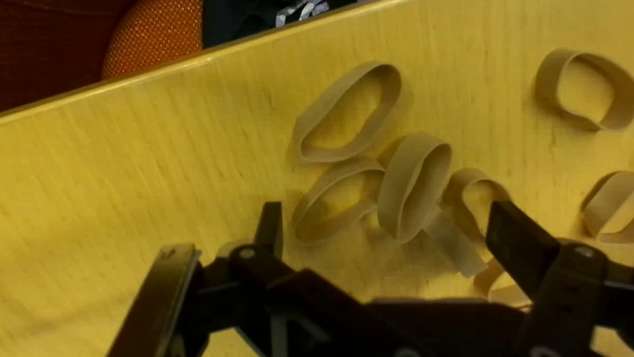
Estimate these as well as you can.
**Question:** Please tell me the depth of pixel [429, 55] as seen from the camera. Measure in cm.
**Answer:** 16.0

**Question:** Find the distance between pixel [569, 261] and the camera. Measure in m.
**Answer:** 0.105

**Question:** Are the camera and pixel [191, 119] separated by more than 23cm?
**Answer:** No.

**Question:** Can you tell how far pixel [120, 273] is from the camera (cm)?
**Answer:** 18.5

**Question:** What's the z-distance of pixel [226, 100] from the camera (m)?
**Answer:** 0.157

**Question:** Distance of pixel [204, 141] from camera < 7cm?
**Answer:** No.

